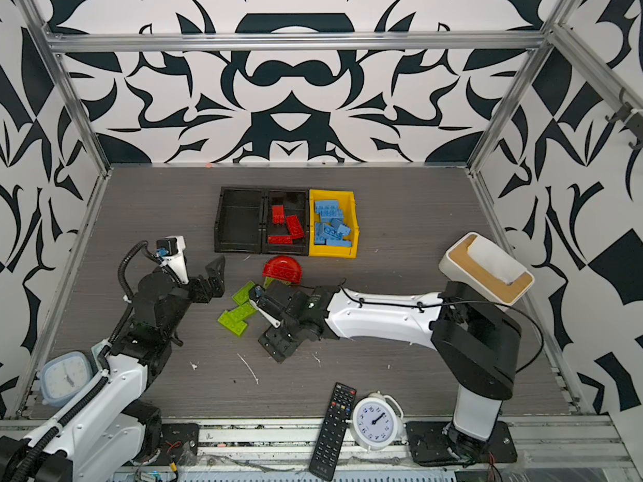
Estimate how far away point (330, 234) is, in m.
1.033
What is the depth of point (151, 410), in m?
0.673
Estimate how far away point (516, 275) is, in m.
0.923
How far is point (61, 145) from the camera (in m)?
1.062
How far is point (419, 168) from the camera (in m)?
1.263
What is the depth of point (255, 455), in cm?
74.5
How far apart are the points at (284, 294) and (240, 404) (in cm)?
29.0
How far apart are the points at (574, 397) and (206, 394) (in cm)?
79.9
